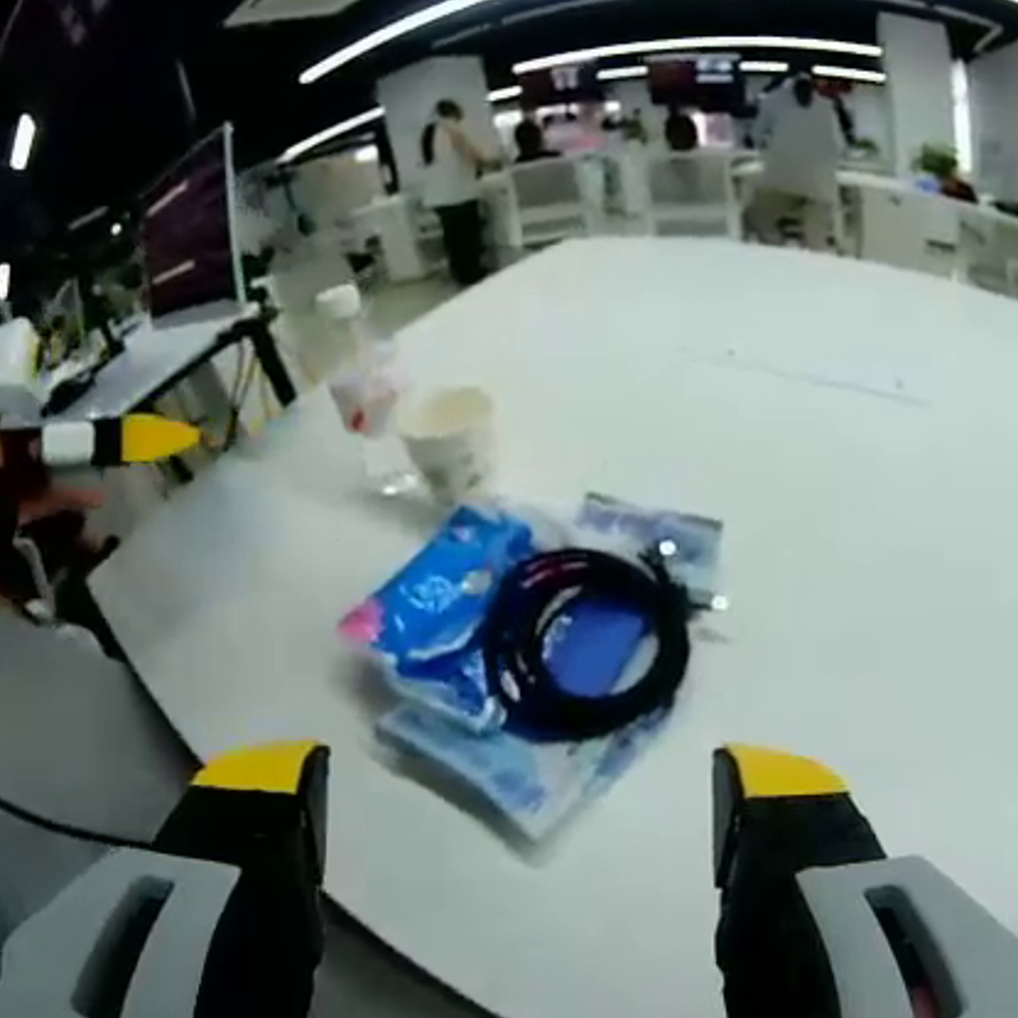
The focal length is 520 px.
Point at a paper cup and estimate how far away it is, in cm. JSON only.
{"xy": [459, 457], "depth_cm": 35.5}
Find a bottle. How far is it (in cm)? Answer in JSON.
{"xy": [366, 383], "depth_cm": 37.4}
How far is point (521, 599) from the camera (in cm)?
28.8
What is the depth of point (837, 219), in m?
2.091
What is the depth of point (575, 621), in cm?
28.6
